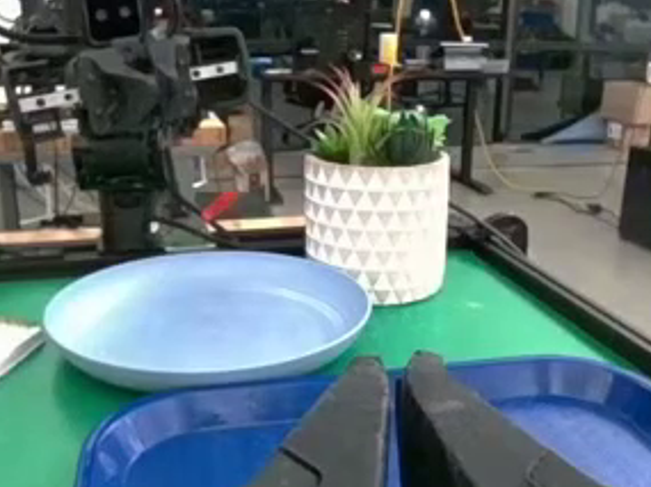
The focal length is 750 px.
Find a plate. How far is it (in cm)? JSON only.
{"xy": [197, 318], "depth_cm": 61.6}
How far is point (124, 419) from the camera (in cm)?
42.7
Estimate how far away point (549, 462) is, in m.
0.073
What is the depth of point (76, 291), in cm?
59.9
